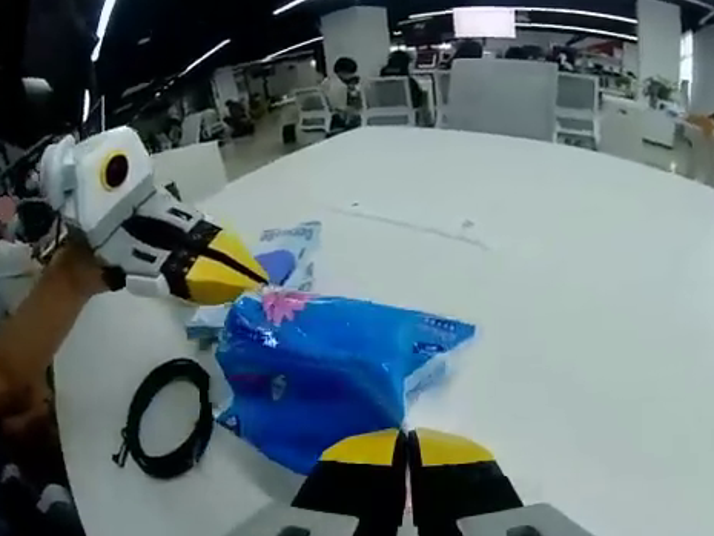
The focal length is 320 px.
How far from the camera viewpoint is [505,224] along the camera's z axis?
414mm

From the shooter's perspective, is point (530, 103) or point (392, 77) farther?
point (392, 77)

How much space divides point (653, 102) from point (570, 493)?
3.653 meters

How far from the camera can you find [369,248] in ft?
1.392

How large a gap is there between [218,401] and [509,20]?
373.4 centimetres

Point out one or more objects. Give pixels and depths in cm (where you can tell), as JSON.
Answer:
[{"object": "table", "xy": [618, 326], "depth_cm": 23.4}, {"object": "coiled black cable", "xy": [166, 420]}, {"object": "blue plastic pack", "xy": [326, 370], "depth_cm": 13.5}]

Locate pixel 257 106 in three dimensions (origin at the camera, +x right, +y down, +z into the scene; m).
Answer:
(-1.791, -2.769, 4.951)

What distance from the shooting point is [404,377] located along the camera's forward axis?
0.128 m

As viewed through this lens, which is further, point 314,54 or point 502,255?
point 314,54

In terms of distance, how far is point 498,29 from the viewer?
95.40 inches

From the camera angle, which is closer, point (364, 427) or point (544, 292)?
point (364, 427)

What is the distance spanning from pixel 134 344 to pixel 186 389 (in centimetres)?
15.1

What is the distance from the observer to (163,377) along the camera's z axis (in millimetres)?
291

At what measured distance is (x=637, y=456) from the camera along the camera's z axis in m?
0.135

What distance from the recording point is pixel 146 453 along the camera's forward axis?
0.732ft

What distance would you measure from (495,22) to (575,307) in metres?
3.513

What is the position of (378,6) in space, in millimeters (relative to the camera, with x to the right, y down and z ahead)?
(157, -4043, 3829)

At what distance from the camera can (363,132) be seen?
3.515ft
